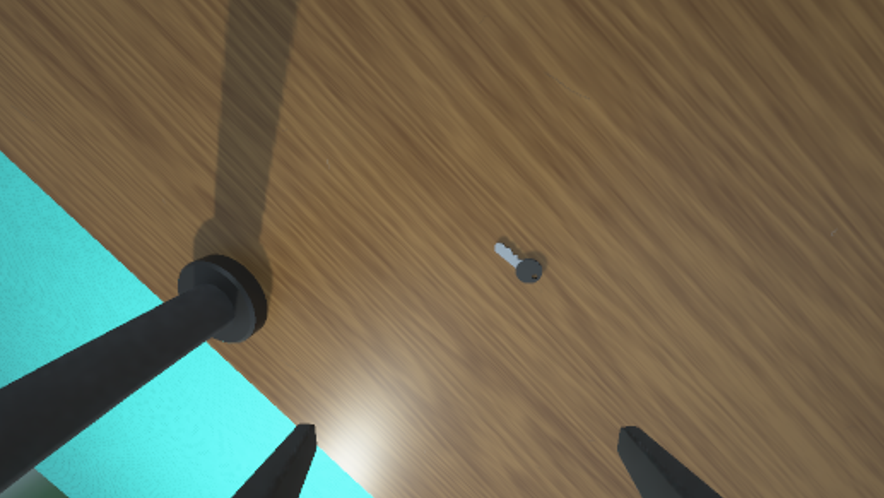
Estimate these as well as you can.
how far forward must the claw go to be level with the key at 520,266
14.6 cm
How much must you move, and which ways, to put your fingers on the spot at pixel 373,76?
5.3 cm left / 14.7 cm up / 16.1 cm forward
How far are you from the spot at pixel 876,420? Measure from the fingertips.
29.8 cm
